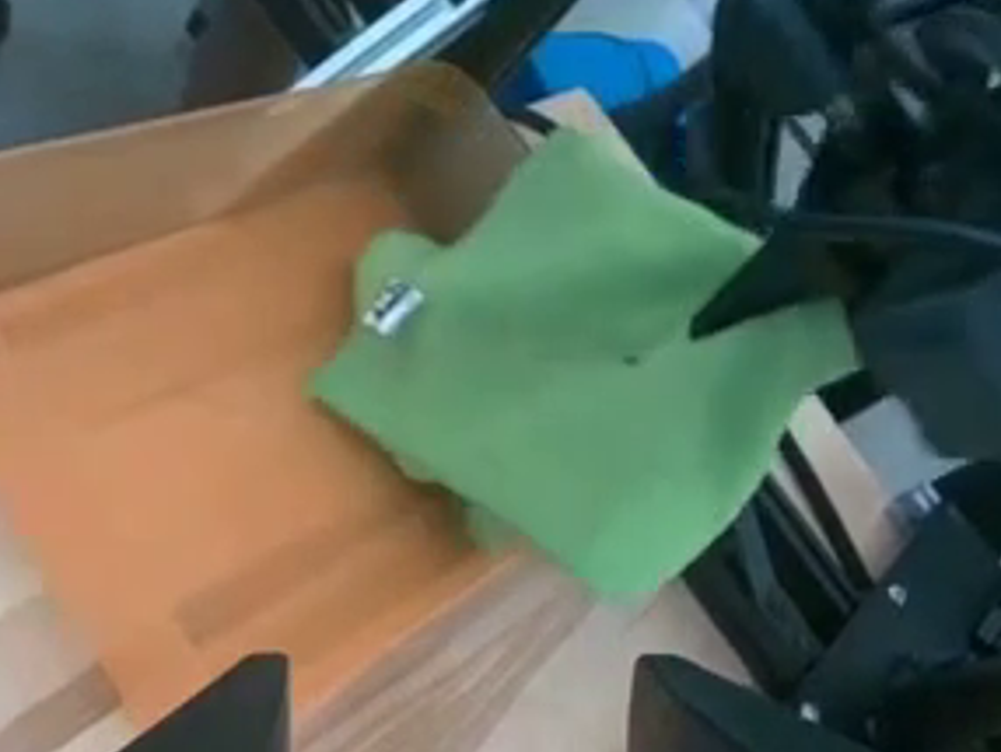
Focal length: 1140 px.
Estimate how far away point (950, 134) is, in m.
0.281
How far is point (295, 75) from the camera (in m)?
0.528
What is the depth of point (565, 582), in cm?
47.2
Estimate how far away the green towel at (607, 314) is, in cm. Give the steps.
Real span ~ 12.7 cm
Edges: (460, 492), (697, 207)
Span in the image = sqrt((697 - 460)**2 + (492 - 207)**2) = 371 px
Depth = focal length * real span / span in the image = 1140 * 12.7 / 371 = 39.0 cm
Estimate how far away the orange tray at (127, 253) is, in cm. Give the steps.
Real span ~ 20.6 cm
Edges: (191, 118), (312, 704)
Span in the image = sqrt((312 - 191)**2 + (704 - 118)**2) = 598 px
Depth = focal length * real span / span in the image = 1140 * 20.6 / 598 = 39.3 cm
